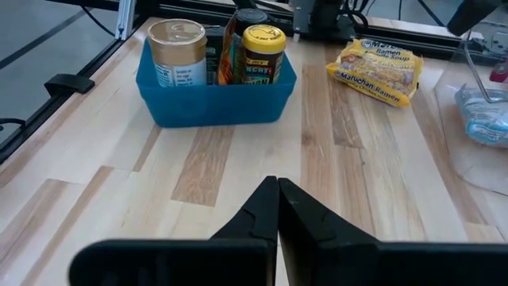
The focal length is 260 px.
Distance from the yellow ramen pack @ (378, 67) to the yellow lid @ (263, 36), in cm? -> Approx. 21 centimetres
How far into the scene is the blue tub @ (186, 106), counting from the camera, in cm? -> Approx. 30 centimetres
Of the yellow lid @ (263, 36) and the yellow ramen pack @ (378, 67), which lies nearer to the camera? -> The yellow lid
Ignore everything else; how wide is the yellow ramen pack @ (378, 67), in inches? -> Approx. 5 inches
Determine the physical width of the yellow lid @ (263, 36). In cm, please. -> Approx. 5 centimetres
